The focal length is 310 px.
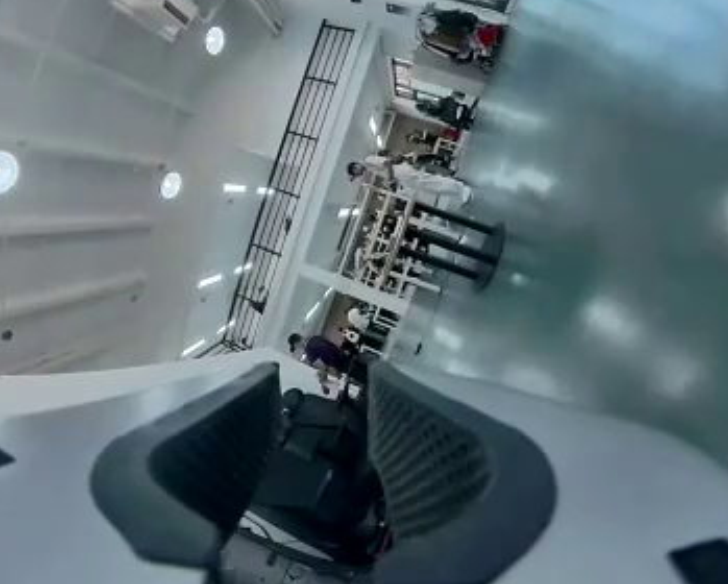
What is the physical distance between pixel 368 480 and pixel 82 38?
629.3cm

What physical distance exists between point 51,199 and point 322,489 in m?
6.34

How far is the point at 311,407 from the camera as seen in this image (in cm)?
256.4

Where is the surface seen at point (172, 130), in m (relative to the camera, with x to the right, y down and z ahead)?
(-4.328, -3.498, 5.673)

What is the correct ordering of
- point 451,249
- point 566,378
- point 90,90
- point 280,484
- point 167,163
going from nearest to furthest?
1. point 566,378
2. point 280,484
3. point 451,249
4. point 90,90
5. point 167,163

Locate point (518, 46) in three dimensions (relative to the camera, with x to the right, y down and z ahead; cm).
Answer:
(225.0, -316.9, 332.1)

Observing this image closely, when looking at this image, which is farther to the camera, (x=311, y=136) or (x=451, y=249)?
(x=311, y=136)

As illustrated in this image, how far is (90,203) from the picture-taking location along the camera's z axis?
15.838ft

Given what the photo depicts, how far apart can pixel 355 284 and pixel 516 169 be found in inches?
180.68

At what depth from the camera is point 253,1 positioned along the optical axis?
4.12 metres

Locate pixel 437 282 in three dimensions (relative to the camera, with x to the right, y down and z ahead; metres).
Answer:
(1.053, -0.117, 4.612)

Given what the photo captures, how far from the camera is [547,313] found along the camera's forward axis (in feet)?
4.84

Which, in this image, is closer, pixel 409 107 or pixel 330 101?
pixel 330 101

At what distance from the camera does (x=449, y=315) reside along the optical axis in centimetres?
337.7

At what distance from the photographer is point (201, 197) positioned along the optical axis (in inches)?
270.15

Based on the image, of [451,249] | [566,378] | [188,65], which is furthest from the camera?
[188,65]

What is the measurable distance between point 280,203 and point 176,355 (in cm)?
592.6

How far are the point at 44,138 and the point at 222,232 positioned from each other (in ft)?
14.96

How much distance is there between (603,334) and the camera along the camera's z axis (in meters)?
1.02

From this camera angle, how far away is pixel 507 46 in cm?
398.6

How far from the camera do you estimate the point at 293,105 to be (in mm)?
5885

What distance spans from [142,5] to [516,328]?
5.84 metres

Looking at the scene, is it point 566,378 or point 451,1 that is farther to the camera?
point 451,1
